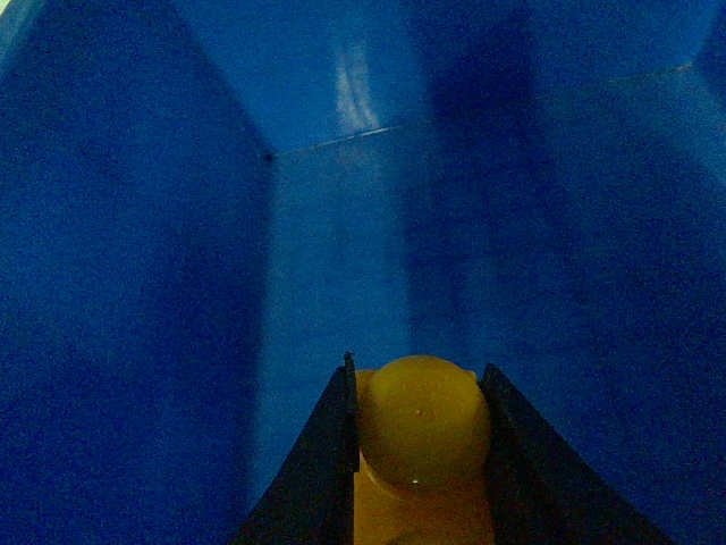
Point (159, 488) or the glossy yellow block at pixel (420, 436), farther from camera?
Answer:
point (159, 488)
Depth-wise, how much farther is point (496, 336) than point (673, 499) (mm)?
Answer:
around 51 mm
Let me know the depth of point (436, 394). (Unit: mm)
Answer:
around 88 mm
